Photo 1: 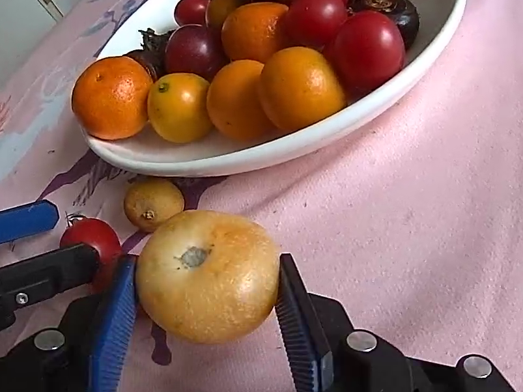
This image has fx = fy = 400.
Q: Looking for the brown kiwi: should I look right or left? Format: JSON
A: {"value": "left"}
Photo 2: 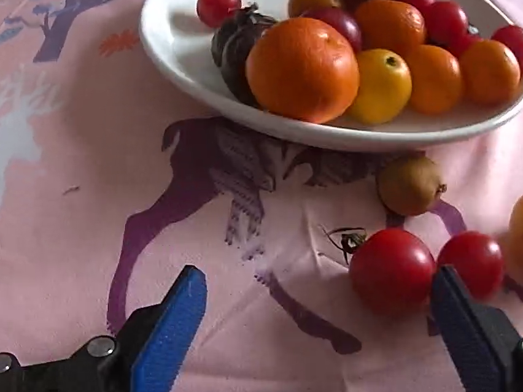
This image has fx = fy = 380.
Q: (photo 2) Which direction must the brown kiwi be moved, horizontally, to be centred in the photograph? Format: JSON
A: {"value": "left"}
